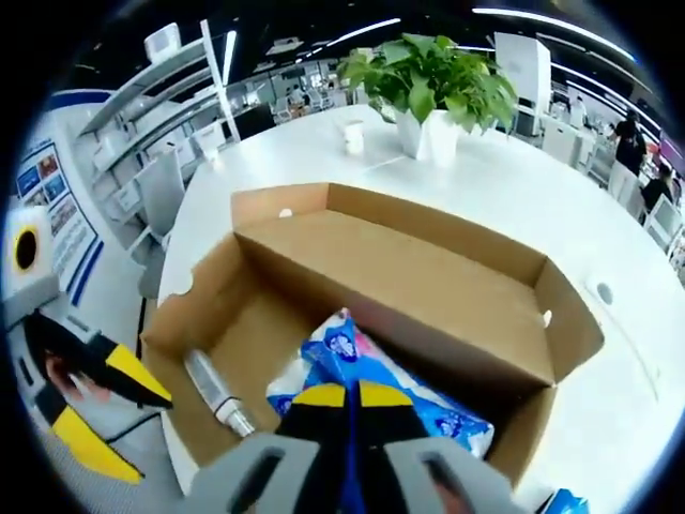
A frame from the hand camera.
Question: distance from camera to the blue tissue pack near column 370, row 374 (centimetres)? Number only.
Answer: 10.8

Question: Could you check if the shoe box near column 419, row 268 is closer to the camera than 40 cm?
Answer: Yes

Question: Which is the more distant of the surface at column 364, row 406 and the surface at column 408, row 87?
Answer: surface at column 408, row 87

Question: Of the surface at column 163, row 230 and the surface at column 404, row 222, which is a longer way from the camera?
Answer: surface at column 163, row 230

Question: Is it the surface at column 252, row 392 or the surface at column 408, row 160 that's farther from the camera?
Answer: surface at column 408, row 160

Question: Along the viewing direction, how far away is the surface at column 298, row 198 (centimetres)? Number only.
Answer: 27.0

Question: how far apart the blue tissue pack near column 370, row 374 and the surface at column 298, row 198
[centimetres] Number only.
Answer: 23.4

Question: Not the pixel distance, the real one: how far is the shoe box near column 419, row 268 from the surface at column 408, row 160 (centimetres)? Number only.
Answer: 38.4

